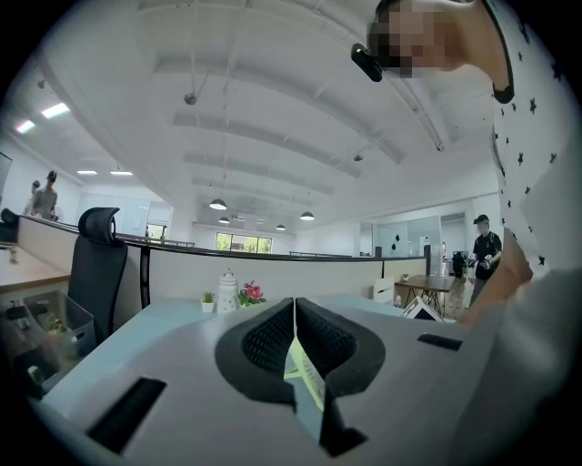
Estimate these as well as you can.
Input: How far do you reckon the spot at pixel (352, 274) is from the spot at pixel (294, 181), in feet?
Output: 14.2
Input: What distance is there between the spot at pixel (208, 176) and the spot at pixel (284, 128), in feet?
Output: 10.4
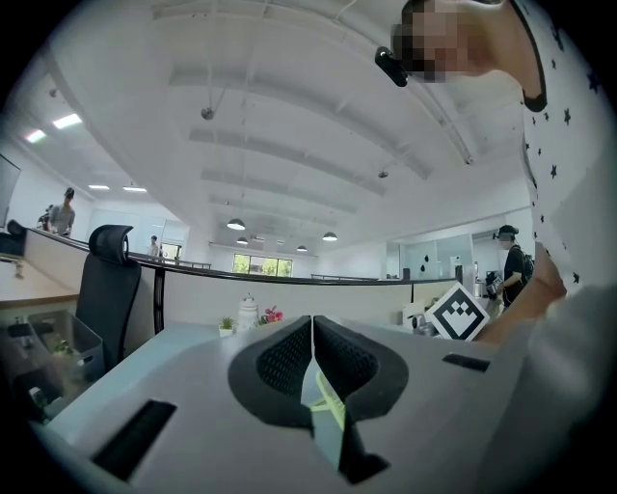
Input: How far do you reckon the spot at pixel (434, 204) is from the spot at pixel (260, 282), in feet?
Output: 13.7
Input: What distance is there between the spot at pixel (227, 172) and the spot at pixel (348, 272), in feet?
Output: 17.5
